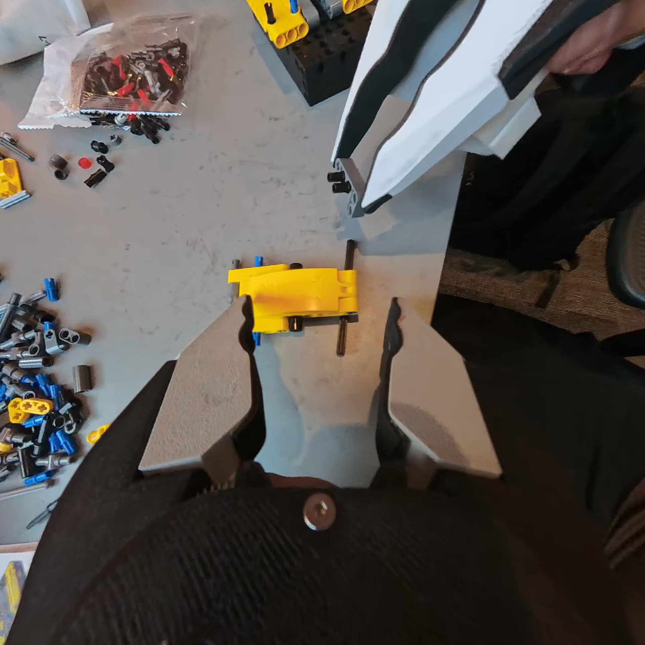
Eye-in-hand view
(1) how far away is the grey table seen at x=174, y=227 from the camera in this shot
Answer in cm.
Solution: 18.7
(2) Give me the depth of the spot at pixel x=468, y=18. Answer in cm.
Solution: 11.7
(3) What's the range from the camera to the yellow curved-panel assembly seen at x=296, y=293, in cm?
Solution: 14.6
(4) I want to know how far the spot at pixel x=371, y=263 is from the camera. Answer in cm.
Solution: 16.6
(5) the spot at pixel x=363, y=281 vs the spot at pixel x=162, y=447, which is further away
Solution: spot at pixel x=363, y=281
